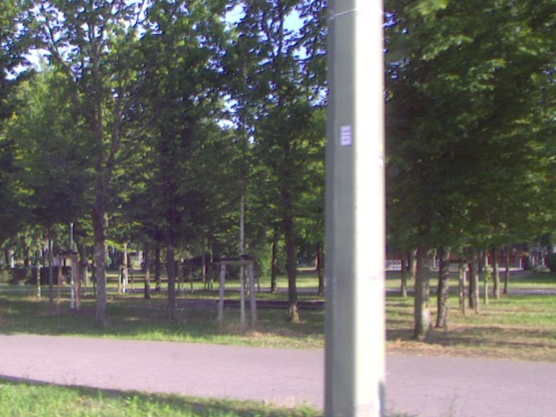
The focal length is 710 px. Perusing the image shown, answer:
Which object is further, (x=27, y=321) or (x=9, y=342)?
(x=27, y=321)

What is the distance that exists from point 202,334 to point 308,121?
4.15 metres

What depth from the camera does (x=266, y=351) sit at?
1019 cm

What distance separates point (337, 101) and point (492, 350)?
240 inches

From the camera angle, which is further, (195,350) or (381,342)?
(195,350)

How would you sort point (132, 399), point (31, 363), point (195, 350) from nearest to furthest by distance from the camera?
point (132, 399)
point (31, 363)
point (195, 350)

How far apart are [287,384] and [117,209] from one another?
699cm

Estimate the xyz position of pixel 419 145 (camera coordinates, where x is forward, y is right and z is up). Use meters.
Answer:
(9.87, 1.75, 0.75)

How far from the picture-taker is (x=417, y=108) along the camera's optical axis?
1110 cm

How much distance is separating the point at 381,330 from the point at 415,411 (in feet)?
4.77

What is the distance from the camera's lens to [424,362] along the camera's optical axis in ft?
30.7

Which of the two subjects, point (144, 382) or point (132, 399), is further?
point (144, 382)

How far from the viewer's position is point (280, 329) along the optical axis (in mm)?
12674

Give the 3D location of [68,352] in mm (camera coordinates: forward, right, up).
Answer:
(9867, -3008, -1988)

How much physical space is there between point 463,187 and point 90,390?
5.90 m

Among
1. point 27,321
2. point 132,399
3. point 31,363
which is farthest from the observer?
point 27,321

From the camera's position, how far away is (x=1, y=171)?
40.6ft

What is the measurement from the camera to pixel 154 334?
463 inches

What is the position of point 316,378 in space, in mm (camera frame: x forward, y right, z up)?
(8163, 429, -1853)

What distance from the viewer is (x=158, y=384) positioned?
25.1 feet

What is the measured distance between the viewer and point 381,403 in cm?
551

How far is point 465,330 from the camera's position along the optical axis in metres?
14.1

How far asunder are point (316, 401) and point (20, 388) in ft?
9.95
